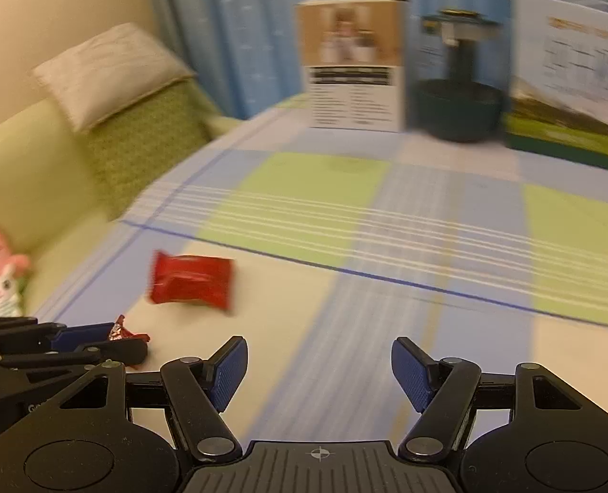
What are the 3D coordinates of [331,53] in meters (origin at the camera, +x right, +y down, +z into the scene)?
(0.033, -0.252, 0.416)

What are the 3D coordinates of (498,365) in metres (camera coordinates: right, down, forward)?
(0.116, 0.071, 0.182)

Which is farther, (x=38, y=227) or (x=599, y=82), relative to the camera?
(x=38, y=227)

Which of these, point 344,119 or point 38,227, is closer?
point 344,119

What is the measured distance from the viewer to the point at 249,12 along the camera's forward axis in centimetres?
94.4

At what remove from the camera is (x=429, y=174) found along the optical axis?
1.168ft

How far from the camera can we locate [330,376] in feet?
0.66

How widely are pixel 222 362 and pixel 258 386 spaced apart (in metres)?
0.11

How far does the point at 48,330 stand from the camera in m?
0.19

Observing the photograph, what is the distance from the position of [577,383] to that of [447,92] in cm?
36.3

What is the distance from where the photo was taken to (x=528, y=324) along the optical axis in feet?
0.65

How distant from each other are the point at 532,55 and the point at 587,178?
0.16 meters

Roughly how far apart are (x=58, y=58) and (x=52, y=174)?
0.41 metres

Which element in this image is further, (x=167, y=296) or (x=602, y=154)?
(x=602, y=154)

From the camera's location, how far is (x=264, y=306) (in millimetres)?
251

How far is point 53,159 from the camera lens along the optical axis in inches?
36.34

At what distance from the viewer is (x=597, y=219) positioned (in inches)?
10.28

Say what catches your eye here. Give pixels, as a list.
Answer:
- pink plush toy [4,279]
